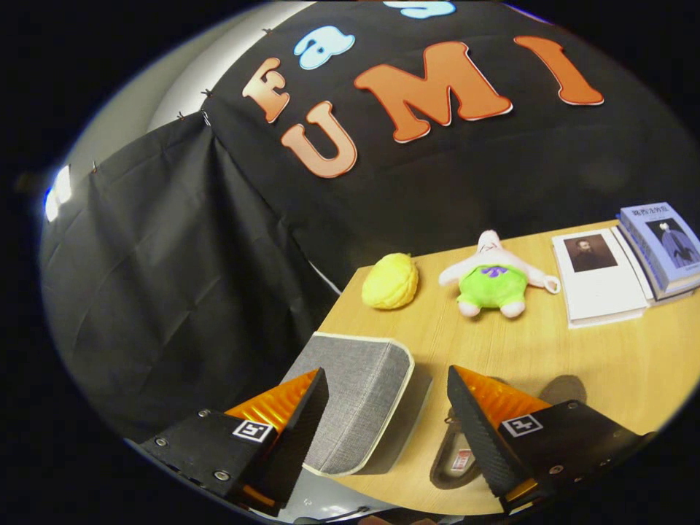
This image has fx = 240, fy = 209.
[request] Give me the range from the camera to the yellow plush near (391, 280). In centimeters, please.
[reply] About 60 centimeters
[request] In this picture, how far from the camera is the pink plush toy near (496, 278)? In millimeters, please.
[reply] About 386 millimeters
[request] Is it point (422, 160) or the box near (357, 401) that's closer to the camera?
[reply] The box near (357, 401)
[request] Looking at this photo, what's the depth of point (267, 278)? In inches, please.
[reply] About 42 inches
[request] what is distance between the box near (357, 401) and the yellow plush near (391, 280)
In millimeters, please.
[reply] About 391 millimeters
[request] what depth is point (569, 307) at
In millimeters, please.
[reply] About 284 millimeters
